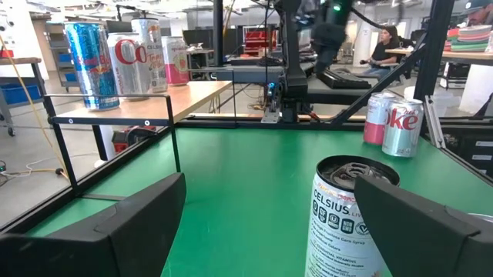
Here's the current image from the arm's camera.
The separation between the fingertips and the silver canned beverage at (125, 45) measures 43.8 cm.
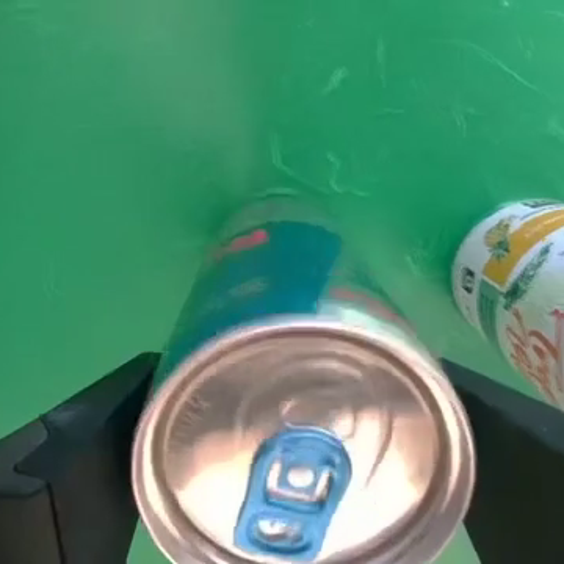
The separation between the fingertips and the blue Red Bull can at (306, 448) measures 3.6 cm.
